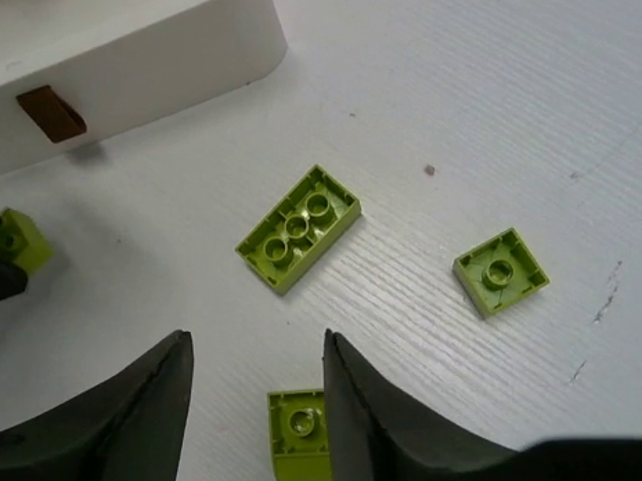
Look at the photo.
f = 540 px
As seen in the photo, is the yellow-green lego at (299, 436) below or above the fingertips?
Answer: below
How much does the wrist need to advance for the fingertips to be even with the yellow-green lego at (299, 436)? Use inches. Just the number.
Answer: 1.2
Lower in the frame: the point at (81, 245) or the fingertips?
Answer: the fingertips
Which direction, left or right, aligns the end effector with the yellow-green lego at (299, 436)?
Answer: right
